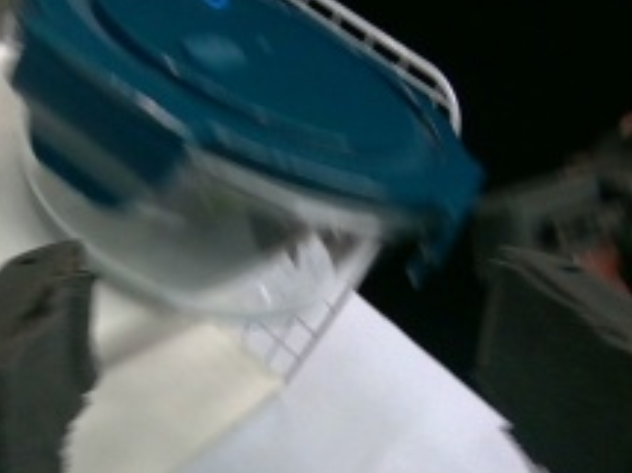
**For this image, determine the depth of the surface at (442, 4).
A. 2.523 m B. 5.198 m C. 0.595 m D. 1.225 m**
D.

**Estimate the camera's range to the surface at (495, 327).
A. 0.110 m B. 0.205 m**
A.

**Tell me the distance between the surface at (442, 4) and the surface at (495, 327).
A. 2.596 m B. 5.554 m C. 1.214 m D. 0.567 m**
C.

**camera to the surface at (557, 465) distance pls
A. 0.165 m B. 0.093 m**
B.

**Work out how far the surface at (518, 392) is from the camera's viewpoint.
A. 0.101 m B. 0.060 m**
A.

